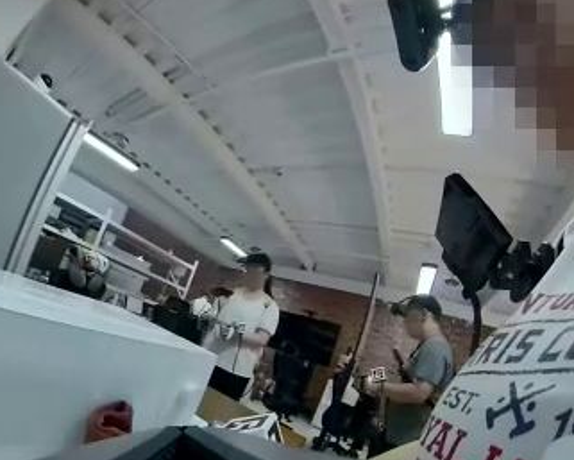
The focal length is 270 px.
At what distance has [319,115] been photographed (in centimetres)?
242.3

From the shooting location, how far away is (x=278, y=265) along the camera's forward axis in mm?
4896

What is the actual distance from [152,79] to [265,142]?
4.028 ft

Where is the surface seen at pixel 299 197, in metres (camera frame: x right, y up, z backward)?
(0.163, 0.411, -3.701)

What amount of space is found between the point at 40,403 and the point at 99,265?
6.645 feet

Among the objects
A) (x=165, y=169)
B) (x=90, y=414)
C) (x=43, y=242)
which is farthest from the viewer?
(x=165, y=169)

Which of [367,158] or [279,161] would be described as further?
[279,161]

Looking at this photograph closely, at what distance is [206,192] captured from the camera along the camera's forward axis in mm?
4051

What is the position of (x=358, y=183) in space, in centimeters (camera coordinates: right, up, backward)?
(76.2, 49.7, -311.5)

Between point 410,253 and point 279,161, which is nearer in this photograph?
point 279,161

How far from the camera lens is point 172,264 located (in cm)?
398.4

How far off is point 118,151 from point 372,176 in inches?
103.13

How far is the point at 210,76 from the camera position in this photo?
2198mm

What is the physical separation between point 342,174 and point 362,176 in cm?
20.1

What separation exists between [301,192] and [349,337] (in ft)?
7.600

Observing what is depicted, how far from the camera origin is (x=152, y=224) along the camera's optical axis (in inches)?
162.36

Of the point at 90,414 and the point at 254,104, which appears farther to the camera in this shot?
the point at 254,104

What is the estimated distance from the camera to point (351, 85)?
6.096ft

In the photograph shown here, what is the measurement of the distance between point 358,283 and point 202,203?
9.377 feet

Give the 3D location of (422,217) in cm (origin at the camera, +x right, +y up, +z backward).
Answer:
(154.7, 18.3, -326.6)

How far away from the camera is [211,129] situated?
108.29 inches

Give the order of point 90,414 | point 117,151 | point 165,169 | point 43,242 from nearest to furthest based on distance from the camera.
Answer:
point 90,414 → point 43,242 → point 117,151 → point 165,169

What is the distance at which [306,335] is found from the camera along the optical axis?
13.955 feet
